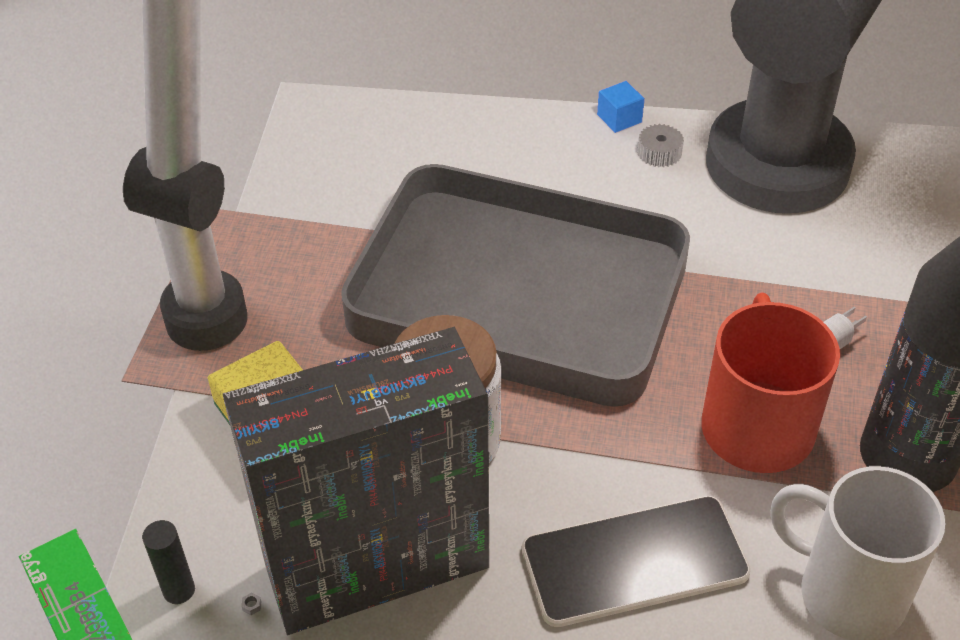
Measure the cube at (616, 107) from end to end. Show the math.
True size ≈ 4.8 cm
Edges: (598, 115), (643, 97)
Size in pixels = sqrt((643 - 598)^2 + (115 - 97)^2) = 48 px
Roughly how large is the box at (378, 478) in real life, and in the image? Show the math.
True size ≈ 15.5 cm
Edges: (253, 514), (488, 447)
Size in pixels = sqrt((488 - 253)^2 + (514 - 447)^2) = 244 px
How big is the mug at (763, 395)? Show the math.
True size ≈ 13.2 cm
Edges: (741, 468), (791, 305)
Size in pixels = sqrt((791 - 741)^2 + (468 - 305)^2) = 170 px
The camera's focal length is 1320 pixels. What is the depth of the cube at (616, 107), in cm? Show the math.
Depth = focal length * true size / size in pixels = 1320 * 4.8 / 48 = 132.0 cm
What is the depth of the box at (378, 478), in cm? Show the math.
Depth = focal length * true size / size in pixels = 1320 * 15.5 / 244 = 83.9 cm
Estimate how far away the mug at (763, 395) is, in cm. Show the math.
Depth = focal length * true size / size in pixels = 1320 * 13.2 / 170 = 102.5 cm
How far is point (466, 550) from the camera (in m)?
0.938
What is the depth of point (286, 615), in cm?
91.3
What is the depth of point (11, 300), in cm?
221.1
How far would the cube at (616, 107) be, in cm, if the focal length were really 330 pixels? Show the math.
Depth = focal length * true size / size in pixels = 330 * 4.8 / 48 = 33.0 cm
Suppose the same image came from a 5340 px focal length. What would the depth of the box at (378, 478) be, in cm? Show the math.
Depth = focal length * true size / size in pixels = 5340 * 15.5 / 244 = 339.2 cm
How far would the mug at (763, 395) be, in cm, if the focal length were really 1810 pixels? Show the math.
Depth = focal length * true size / size in pixels = 1810 * 13.2 / 170 = 140.5 cm
